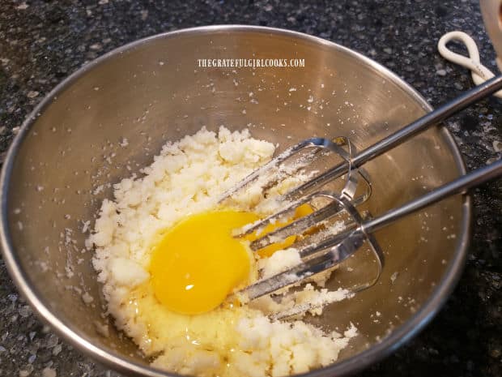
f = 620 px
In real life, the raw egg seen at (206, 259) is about 62 mm long.
